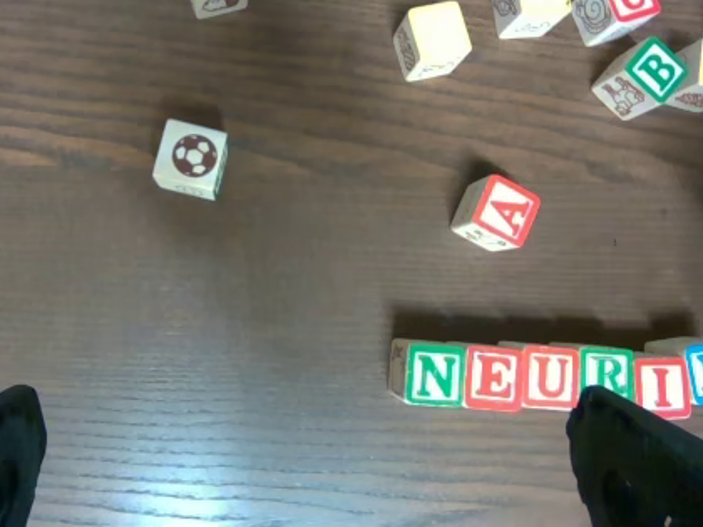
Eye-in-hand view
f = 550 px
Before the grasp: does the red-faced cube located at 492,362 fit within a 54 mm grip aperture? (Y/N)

Y

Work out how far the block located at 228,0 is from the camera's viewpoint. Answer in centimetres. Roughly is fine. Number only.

30

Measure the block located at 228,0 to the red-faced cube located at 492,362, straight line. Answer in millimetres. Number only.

234

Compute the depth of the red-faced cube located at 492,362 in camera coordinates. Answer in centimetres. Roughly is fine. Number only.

27

